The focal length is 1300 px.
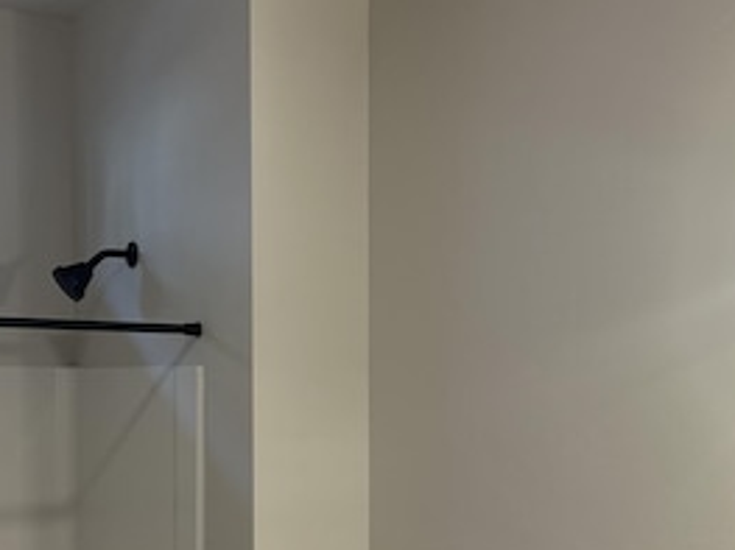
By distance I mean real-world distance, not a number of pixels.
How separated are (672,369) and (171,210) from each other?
121 centimetres

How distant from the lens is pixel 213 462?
2.53m

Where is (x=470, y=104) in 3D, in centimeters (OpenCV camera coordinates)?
(18, -30, 238)

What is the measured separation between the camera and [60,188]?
323 cm

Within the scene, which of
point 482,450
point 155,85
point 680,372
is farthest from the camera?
point 155,85

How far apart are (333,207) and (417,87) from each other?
28cm

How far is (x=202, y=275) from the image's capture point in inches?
103

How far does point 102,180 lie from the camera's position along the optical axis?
3090mm

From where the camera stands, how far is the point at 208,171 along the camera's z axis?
103 inches

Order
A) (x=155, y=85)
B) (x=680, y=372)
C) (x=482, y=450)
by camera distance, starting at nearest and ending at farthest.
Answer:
(x=680, y=372) → (x=482, y=450) → (x=155, y=85)

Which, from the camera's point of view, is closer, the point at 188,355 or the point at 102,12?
the point at 188,355

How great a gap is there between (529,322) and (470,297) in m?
0.16

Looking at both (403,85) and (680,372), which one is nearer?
(680,372)

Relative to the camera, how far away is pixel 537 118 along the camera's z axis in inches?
88.4

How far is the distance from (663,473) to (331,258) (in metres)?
0.85

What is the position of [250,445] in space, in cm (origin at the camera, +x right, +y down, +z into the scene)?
(-22, 32, 242)

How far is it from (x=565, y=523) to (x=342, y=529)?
1.81ft

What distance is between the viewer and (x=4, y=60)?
3185 mm

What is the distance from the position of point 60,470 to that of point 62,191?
0.69m

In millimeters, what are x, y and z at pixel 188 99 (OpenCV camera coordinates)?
(-368, -356, 2708)

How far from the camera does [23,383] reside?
3112 millimetres

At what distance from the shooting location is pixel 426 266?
96.5 inches

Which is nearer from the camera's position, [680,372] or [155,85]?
[680,372]
